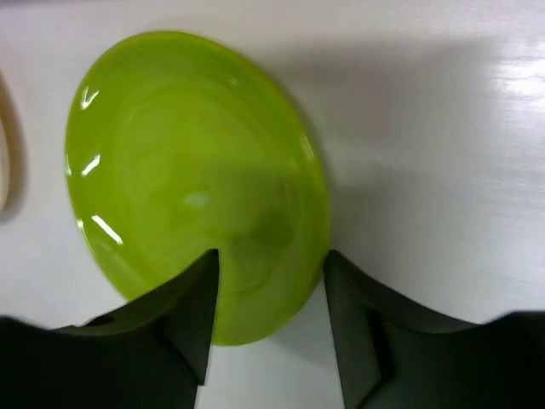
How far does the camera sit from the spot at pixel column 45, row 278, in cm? 24.8 centimetres
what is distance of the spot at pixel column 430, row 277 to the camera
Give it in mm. 128 millimetres
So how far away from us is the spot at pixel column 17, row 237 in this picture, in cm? 24.8 centimetres
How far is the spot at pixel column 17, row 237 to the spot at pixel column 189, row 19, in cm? 21.7 centimetres
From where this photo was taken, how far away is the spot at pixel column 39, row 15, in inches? 6.9 inches
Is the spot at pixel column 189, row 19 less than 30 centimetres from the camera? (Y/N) Y
